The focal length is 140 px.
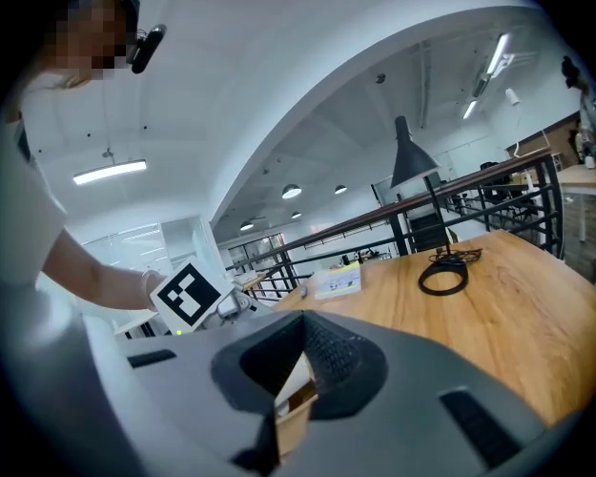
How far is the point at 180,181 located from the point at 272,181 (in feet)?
8.217

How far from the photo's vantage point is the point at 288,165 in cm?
383.4

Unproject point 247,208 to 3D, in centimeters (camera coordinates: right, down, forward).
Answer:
(-180.6, -107.4, 493.9)

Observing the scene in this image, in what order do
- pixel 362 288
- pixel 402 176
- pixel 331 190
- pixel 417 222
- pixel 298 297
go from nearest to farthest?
pixel 402 176, pixel 362 288, pixel 298 297, pixel 417 222, pixel 331 190

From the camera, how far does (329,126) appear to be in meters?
2.981

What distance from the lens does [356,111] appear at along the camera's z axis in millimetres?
2579

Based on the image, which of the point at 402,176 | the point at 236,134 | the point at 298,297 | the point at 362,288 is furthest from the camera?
the point at 236,134

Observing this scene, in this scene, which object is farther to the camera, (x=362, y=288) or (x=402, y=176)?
(x=362, y=288)

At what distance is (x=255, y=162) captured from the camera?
5.388ft

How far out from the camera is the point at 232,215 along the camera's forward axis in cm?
478.8

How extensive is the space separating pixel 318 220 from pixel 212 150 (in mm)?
4252

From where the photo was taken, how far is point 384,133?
341.6 centimetres

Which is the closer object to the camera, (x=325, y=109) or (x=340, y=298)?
(x=340, y=298)

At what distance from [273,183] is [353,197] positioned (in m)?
3.031

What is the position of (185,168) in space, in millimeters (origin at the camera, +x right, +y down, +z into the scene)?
(-2459, -1529, 2509)

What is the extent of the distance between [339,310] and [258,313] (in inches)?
12.08

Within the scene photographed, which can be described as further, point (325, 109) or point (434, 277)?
point (325, 109)

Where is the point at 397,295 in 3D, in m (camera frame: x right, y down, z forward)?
(0.279, 0.160, 0.340)

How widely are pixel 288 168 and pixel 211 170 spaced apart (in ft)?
7.228

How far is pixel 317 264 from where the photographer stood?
186.30 inches

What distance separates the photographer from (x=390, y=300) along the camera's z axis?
1.091 ft

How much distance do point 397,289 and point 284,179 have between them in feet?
15.101

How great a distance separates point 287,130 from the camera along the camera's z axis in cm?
127.2
